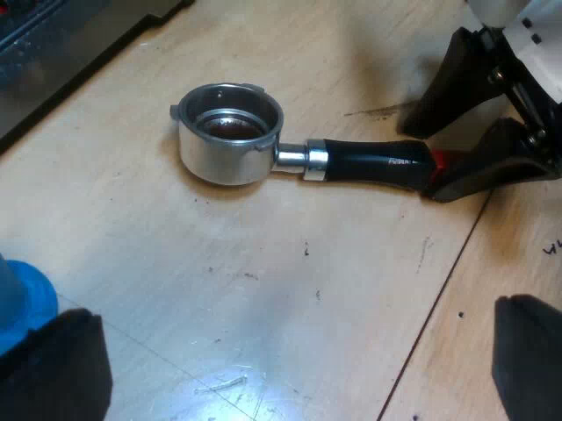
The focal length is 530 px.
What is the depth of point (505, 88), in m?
0.299
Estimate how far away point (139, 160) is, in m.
0.322
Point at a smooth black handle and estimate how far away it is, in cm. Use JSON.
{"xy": [402, 164], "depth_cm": 33.3}
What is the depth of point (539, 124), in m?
0.274
